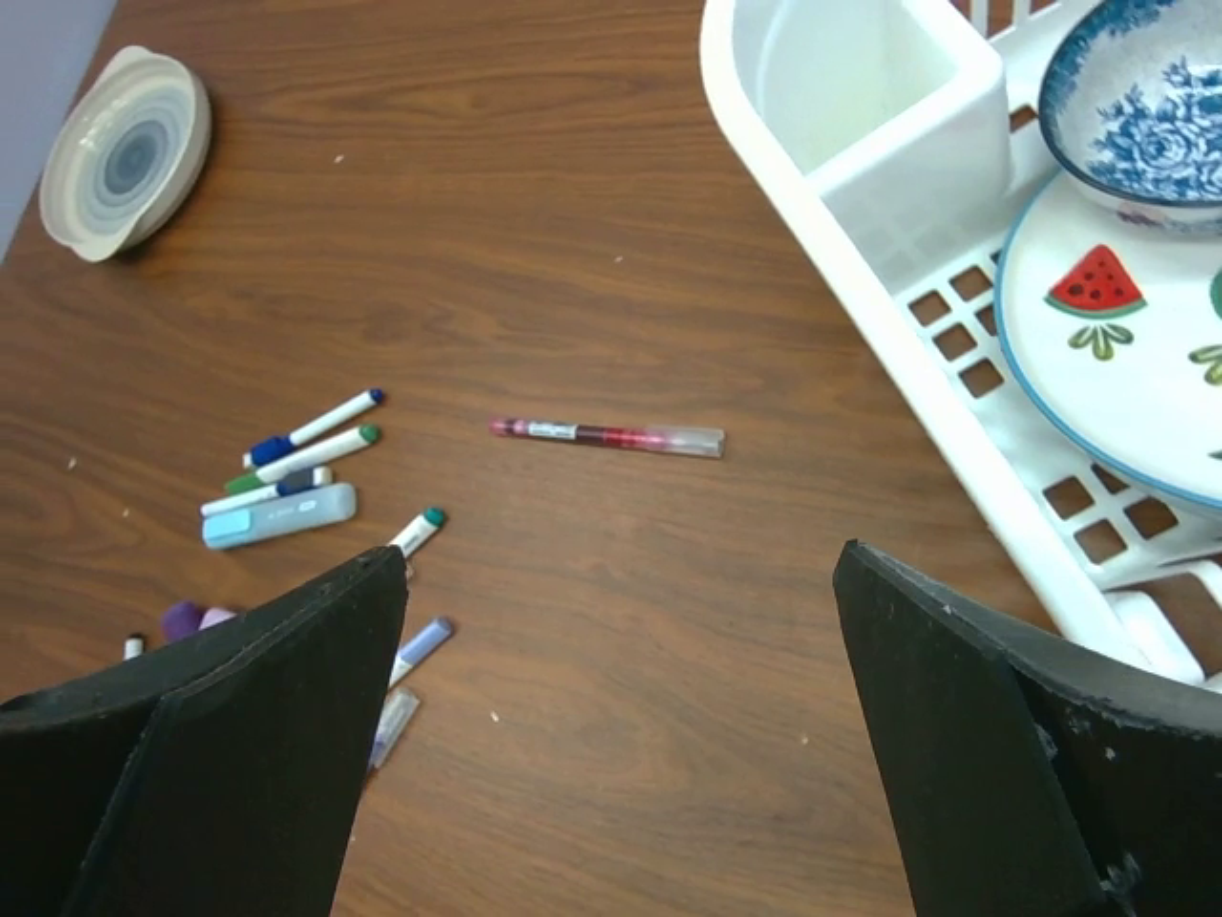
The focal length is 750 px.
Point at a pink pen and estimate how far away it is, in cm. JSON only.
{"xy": [684, 440], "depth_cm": 39.9}
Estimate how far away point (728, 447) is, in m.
0.393
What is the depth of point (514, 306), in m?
0.468
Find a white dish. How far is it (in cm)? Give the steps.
Position in the image: (128, 151)
Opposite edges: (67, 245), (186, 67)
Size in pixels = sqrt((186 - 67)^2 + (245 - 67)^2) = 214 px
Physical size ≈ 18.3 cm
Distance from the camera = focal length * physical size / size in pixels = 750 * 18.3 / 214 = 64.1 cm
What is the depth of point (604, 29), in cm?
49.7
